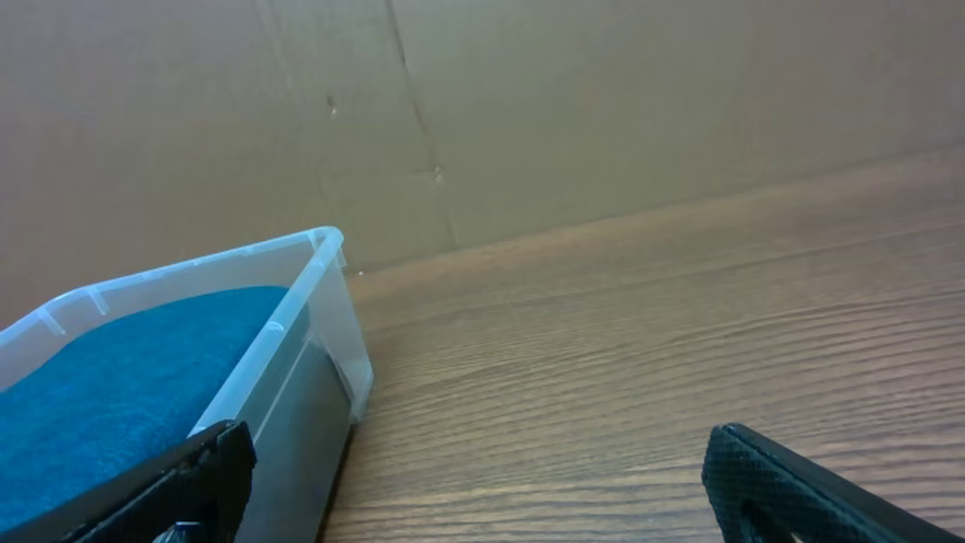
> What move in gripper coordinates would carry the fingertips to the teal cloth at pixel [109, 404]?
left 7.5 inches, down 3.8 inches, forward 5.0 inches
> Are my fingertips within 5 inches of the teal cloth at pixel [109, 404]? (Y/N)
N
